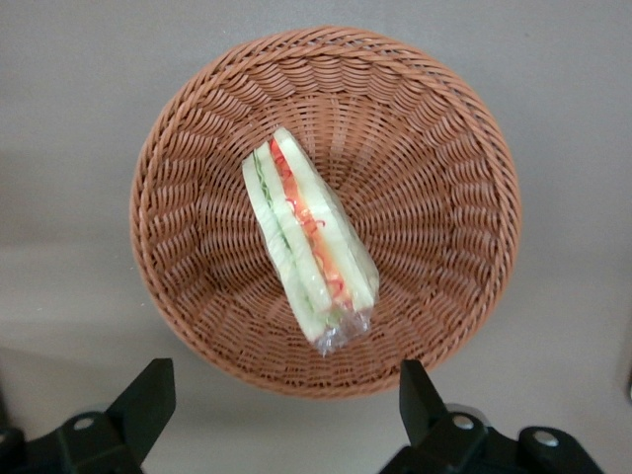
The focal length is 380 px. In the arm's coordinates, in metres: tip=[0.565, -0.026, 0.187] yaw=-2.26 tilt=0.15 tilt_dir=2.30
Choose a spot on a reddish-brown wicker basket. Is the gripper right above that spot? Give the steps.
Reddish-brown wicker basket: at (411, 152)
Spot straight below the gripper: (300, 290)
Offset right in the image ≈ 0.084 m
Offset up in the image ≈ 0.073 m
Image right, in the arm's axes = (cos(yaw), sin(yaw)) = (cos(-2.26), sin(-2.26)) = (-0.636, -0.772)
Image up, in the arm's axes = (-sin(yaw), cos(yaw)) = (0.772, -0.636)
Move = offset right × image right + offset up × image up = 0.084 × (-0.636, -0.772) + 0.073 × (0.772, -0.636) = (0.003, -0.111) m
Target = tip + move = (0.565, -0.026) + (0.003, -0.111) = (0.568, -0.137) m
Distance to move = √(0.003² + (-0.111)²) = 0.111 m
Lined up (within 0.02 m)? 0.111 ≥ 0.02, so no
